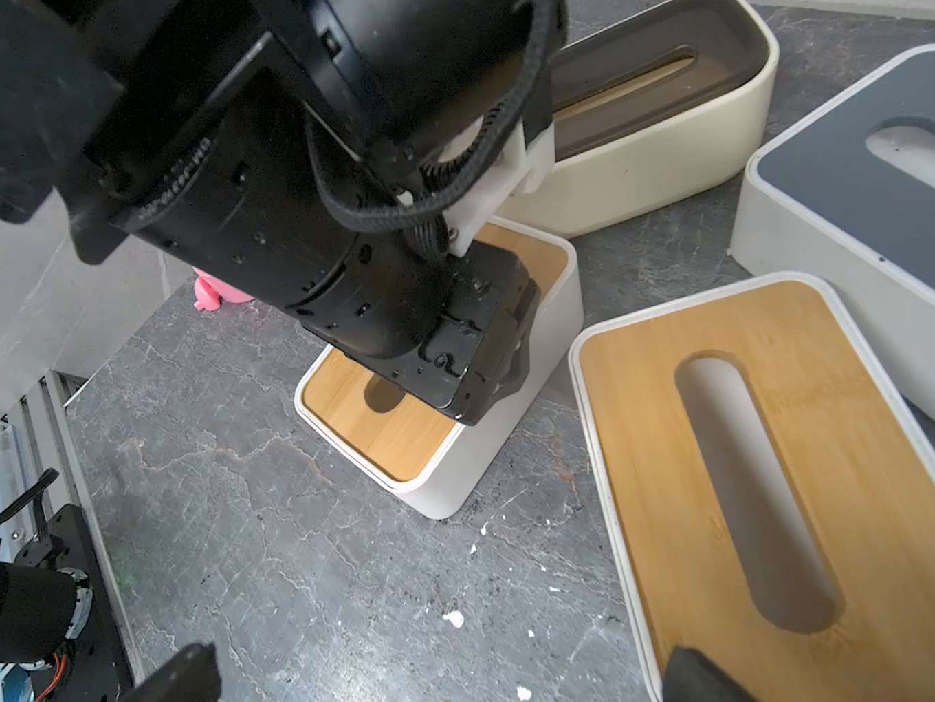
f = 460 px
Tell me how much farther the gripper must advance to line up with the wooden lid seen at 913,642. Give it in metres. About 0.049 m.
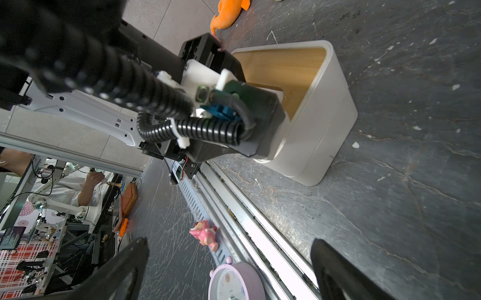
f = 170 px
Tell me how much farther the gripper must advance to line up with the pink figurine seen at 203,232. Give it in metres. About 0.156 m.
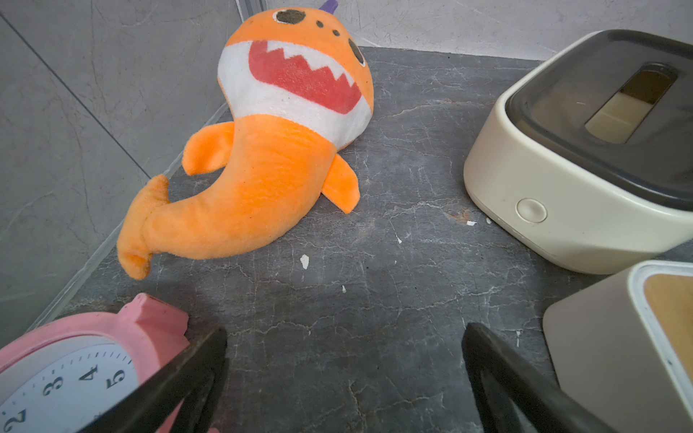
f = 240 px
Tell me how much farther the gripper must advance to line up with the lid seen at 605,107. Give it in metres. About 0.102 m.
